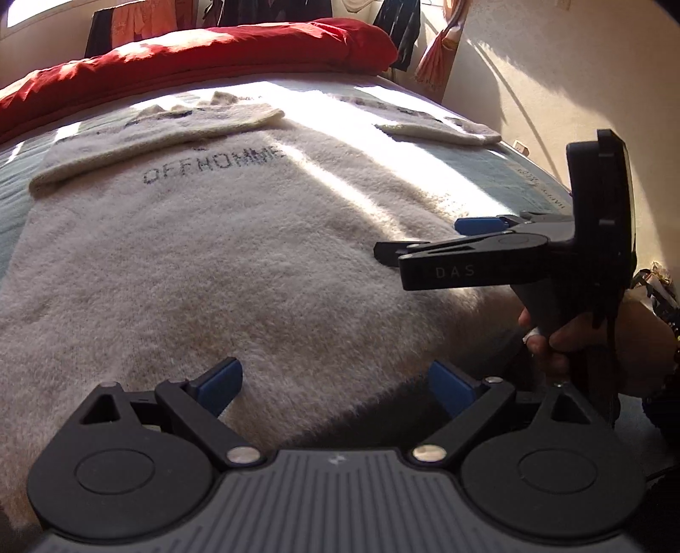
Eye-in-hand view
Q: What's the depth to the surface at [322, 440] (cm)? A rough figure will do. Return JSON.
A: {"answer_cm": 14}
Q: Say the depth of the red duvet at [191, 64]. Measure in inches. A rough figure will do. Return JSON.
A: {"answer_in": 24}
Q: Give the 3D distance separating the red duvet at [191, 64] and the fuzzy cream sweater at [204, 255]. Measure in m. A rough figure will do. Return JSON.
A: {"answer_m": 0.75}
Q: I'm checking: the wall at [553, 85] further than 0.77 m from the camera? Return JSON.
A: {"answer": true}
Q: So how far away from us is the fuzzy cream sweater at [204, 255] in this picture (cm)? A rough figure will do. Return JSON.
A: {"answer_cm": 20}
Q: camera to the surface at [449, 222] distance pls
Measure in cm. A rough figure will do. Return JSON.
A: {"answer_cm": 29}
